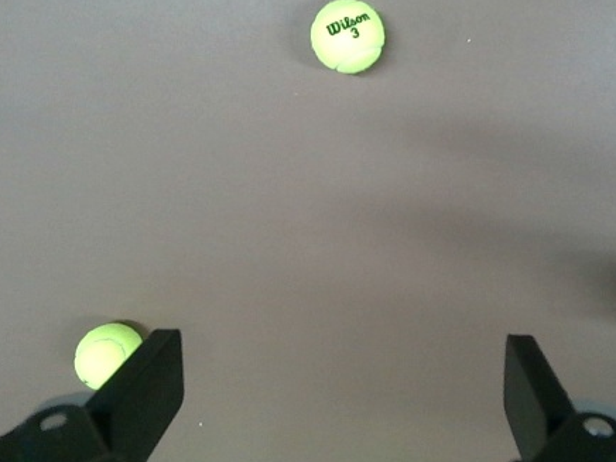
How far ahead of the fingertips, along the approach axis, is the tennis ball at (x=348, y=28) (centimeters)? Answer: 34 centimeters from the fingertips.
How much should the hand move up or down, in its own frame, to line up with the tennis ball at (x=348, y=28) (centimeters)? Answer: It's 15 centimeters up in the gripper's frame.
